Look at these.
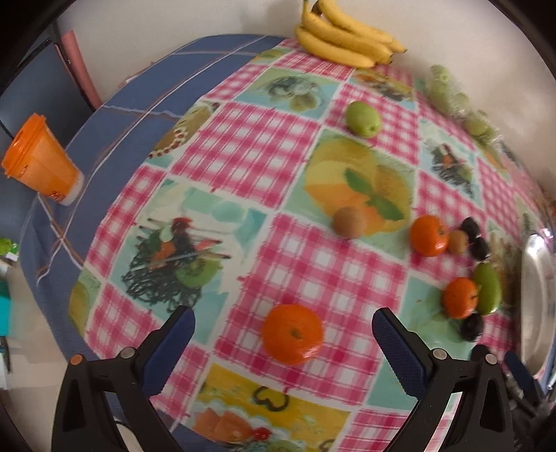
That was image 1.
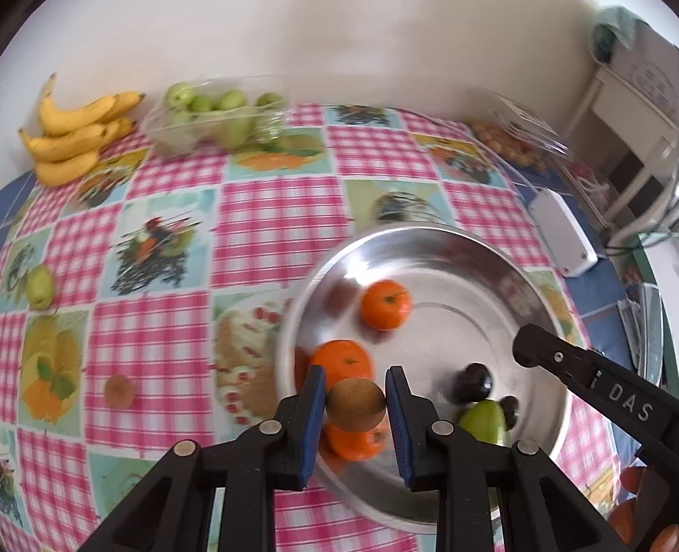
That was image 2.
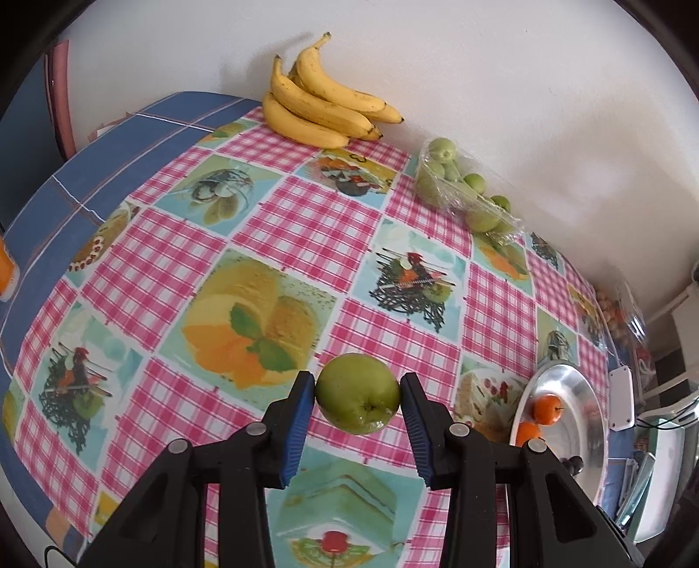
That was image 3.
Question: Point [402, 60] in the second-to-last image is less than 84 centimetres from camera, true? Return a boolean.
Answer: true

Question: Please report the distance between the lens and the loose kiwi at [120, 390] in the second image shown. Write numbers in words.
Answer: fourteen centimetres

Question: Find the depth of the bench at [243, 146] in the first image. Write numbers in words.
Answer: twenty centimetres

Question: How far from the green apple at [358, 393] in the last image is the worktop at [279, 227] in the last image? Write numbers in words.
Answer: twenty-one centimetres

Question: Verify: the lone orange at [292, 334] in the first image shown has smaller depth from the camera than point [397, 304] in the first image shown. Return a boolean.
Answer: true

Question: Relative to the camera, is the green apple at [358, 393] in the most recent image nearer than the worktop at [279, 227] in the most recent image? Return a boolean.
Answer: true

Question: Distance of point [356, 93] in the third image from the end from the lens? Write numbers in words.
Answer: twenty-four centimetres

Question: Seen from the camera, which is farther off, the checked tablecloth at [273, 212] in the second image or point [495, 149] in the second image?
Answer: point [495, 149] in the second image

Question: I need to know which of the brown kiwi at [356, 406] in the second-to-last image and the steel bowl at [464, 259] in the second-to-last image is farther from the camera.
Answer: the steel bowl

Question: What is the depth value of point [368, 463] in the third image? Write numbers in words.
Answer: eighteen centimetres

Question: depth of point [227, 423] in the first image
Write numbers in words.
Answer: twelve centimetres

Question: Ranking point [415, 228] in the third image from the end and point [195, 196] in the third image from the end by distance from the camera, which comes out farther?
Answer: point [195, 196] in the third image from the end

